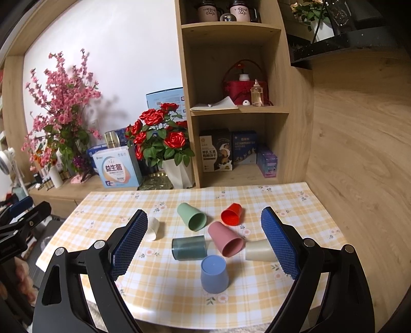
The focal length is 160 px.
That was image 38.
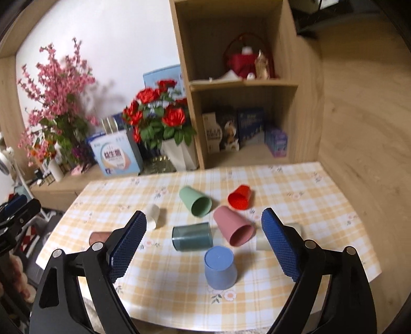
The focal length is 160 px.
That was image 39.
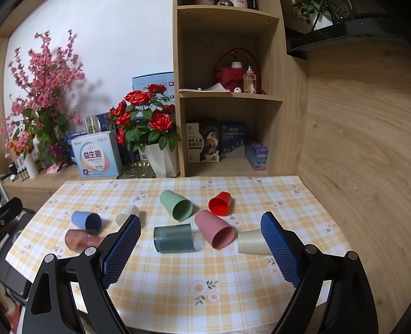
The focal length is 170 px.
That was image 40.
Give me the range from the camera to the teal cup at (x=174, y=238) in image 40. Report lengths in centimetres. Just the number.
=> 34.8
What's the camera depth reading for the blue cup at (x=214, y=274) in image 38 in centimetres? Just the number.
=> 26.8
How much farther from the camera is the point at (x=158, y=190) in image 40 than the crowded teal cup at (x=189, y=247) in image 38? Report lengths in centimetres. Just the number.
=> 24.6
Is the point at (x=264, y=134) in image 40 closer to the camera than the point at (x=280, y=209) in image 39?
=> No
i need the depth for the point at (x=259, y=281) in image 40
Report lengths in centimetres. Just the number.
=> 29.0
